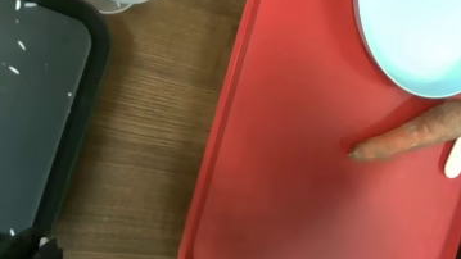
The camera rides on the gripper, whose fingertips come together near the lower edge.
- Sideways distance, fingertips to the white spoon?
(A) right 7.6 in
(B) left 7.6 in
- (A) right 7.6 in
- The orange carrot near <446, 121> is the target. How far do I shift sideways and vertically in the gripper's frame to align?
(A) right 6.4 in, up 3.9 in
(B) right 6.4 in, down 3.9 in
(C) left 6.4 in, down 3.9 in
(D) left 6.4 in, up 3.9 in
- (B) right 6.4 in, down 3.9 in
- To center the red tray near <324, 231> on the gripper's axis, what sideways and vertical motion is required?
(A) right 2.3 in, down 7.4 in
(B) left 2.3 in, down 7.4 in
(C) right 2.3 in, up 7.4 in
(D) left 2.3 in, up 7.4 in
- (A) right 2.3 in, down 7.4 in
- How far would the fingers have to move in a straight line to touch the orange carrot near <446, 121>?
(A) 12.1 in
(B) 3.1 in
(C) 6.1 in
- (A) 12.1 in
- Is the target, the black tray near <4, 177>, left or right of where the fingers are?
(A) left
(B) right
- (A) left
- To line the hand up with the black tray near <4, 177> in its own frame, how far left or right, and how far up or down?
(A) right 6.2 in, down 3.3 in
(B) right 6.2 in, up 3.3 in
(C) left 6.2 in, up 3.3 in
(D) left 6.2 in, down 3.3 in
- (D) left 6.2 in, down 3.3 in
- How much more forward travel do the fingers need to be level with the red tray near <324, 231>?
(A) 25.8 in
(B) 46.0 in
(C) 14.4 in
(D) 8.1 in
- (D) 8.1 in
